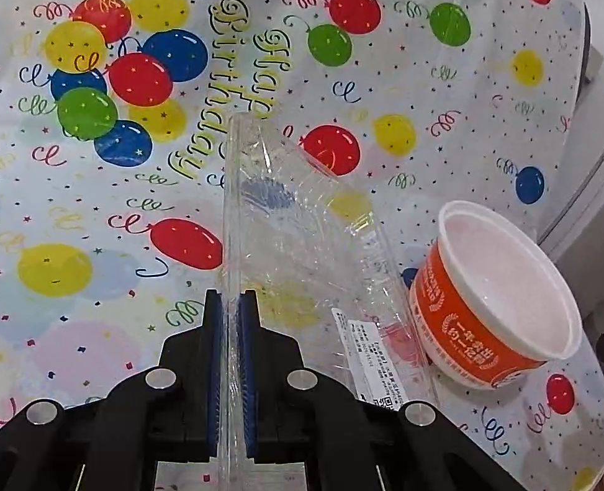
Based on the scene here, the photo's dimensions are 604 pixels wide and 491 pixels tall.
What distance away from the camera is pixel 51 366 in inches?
5.83

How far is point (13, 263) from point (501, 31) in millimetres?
471

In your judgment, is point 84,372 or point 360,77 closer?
point 84,372

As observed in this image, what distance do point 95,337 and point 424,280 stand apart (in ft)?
0.655

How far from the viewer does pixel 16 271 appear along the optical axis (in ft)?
0.581

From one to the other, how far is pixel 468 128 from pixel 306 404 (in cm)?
36.0

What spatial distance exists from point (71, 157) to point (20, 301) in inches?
5.65

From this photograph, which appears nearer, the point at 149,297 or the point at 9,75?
the point at 149,297

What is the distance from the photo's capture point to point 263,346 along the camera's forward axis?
94 mm

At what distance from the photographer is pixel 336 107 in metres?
0.317

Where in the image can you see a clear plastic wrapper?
[305,233]

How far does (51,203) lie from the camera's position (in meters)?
0.225

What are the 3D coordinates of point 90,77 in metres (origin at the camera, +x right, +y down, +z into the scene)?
(-0.164, -0.133, 0.249)

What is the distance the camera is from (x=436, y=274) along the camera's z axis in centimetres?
23.2

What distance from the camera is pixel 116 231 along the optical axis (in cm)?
22.5

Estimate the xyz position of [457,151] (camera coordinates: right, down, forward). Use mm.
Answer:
(163, -91, 362)

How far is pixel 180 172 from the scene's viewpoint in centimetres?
29.6
